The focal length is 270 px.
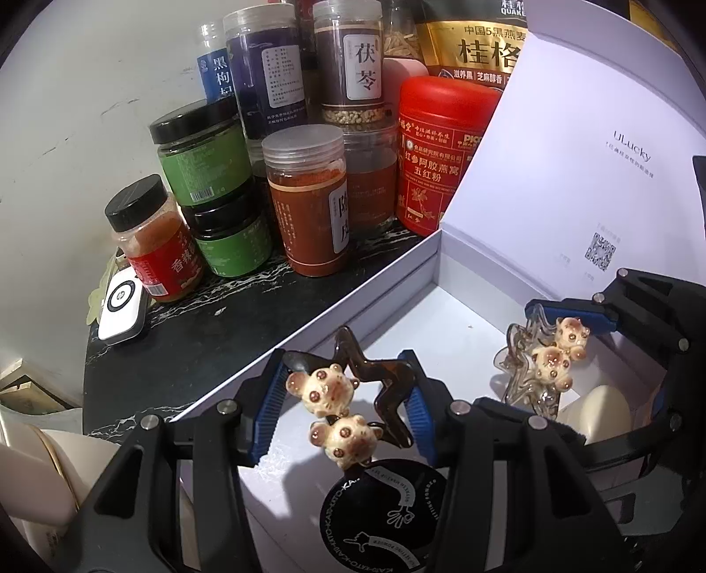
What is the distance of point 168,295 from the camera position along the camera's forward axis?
0.213m

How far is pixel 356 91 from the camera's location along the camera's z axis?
0.182 meters

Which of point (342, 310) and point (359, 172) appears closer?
point (342, 310)

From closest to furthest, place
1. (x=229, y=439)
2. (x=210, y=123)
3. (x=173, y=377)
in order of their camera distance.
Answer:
(x=229, y=439) < (x=210, y=123) < (x=173, y=377)

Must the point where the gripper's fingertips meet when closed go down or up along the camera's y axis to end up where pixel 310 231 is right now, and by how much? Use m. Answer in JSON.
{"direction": "up", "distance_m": 0.073}

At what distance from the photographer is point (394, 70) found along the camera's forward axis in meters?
0.196

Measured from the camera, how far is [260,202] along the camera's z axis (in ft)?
0.714

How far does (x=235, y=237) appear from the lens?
0.213 m

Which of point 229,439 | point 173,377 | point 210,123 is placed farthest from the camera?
point 173,377

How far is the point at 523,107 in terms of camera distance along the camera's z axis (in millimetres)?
137

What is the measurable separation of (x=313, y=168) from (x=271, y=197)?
0.052 meters

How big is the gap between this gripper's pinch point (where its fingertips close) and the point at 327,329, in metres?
0.025

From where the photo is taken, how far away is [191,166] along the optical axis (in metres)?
0.161

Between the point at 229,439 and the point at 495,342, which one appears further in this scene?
the point at 495,342

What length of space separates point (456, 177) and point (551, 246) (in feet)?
0.328

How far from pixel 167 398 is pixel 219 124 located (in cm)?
21.2

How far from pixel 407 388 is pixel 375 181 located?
183 mm

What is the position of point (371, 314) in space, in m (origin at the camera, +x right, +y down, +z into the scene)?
(0.018, 0.021, 0.178)

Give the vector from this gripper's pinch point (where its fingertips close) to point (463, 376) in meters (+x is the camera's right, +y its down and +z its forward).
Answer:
(0.082, 0.030, 0.036)

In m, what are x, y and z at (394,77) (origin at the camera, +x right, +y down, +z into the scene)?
(0.046, -0.188, 0.195)

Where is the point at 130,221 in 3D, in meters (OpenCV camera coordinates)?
(-0.168, -0.048, 0.160)

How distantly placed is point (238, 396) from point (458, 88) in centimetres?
24.5

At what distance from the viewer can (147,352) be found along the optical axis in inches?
7.61

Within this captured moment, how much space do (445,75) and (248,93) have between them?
0.694 ft

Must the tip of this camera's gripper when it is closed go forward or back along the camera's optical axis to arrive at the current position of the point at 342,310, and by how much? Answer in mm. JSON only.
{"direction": "forward", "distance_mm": 22}

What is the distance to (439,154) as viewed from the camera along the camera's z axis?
194 mm
